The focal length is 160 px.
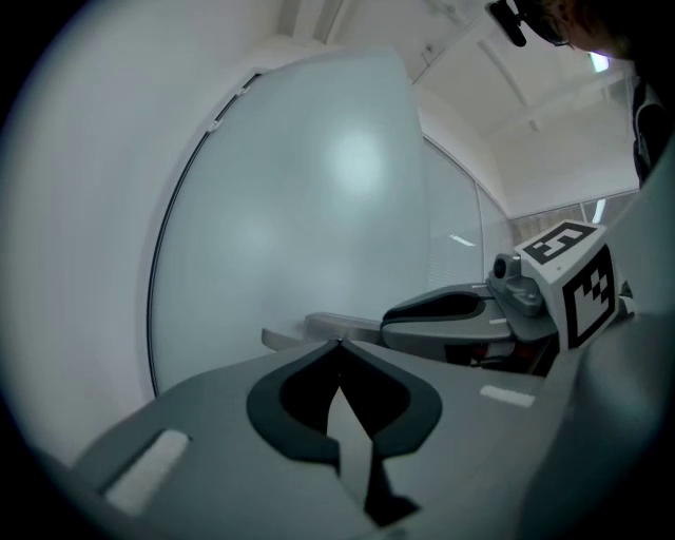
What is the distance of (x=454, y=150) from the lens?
1112 mm

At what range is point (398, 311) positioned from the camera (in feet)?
0.507

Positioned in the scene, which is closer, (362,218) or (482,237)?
(362,218)

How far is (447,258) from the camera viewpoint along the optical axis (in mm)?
937

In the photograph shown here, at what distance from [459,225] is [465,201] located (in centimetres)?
30.0

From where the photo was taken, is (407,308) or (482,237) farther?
(482,237)

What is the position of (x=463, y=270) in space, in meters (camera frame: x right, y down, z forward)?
(0.927, 0.024, 1.001)

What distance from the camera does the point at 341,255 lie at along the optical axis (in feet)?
0.799

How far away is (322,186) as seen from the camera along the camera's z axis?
245 mm

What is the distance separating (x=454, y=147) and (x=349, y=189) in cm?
176.0

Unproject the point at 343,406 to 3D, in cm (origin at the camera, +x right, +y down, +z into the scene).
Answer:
(0.8, 22.4, 20.7)

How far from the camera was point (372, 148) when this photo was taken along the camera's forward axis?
0.259 meters

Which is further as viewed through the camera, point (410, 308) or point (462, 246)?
point (462, 246)

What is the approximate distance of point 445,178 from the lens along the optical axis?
100.1 cm

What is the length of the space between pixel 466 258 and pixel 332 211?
49.63 inches

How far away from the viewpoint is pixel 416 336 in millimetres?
109

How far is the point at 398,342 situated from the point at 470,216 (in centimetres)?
154.1
